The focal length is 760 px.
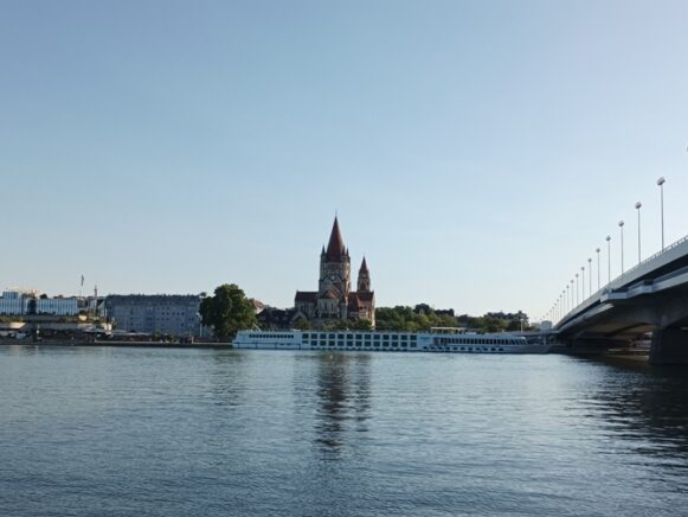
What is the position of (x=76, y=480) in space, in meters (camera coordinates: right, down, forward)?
(-7.06, 5.87, 20.13)

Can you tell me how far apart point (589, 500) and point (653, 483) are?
355 cm

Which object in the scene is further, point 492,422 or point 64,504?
point 492,422

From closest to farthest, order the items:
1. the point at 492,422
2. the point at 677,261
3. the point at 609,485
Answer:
the point at 609,485 < the point at 492,422 < the point at 677,261

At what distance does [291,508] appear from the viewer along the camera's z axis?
1708 centimetres

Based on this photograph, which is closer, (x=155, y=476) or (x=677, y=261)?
(x=155, y=476)

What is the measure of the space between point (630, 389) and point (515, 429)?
26.9m

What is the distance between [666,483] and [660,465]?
3.11 m

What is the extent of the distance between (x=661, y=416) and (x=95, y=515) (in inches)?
1156

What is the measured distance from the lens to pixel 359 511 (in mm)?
16728

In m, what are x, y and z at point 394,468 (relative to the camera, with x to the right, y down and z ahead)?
(1.47, 6.07, 21.87)

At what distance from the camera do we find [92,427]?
30.9 meters

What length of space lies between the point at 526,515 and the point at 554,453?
29.9 ft

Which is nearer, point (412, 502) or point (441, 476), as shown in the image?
point (412, 502)

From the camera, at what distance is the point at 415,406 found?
40.8 metres

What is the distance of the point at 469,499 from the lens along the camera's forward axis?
17793 mm

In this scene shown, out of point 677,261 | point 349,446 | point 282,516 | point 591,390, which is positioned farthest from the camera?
point 677,261

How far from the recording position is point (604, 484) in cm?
1991

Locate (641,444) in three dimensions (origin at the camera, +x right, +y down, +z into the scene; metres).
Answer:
(10.97, 6.84, 27.84)

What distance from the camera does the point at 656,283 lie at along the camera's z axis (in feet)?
220

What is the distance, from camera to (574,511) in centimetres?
1679

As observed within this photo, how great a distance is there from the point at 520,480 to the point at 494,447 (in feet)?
19.1

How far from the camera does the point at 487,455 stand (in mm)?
24297
